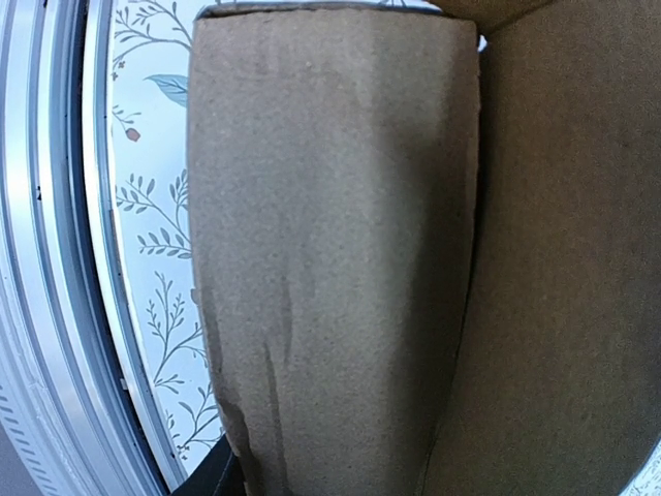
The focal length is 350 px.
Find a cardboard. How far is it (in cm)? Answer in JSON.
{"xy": [334, 113], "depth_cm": 4.8}
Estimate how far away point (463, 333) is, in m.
0.06
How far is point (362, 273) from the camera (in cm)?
5.3
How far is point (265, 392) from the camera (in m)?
0.06
